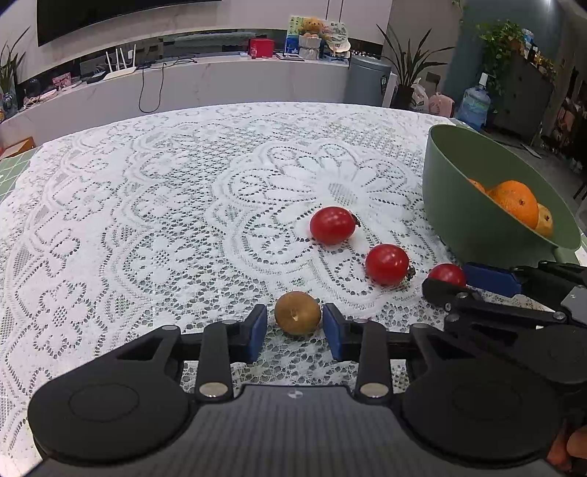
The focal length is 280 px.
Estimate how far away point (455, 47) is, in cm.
163.0
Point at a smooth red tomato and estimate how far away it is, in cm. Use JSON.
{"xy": [386, 262], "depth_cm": 18.6}
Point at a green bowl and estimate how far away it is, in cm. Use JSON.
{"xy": [480, 232], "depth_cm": 17.6}
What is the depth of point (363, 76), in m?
1.330
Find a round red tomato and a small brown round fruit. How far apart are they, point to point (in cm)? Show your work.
Round red tomato: pixel (333, 226), depth ≈ 20.7 cm
Small brown round fruit: pixel (298, 313), depth ≈ 15.3 cm
Gap across the image ≈ 6.0 cm
Depth gap = 20.7 - 15.3 = 5.4 cm
Distance = √(gap across the image² + depth gap²) = √(6.0² + 5.4²) = 8.1 cm
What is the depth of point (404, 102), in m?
1.778
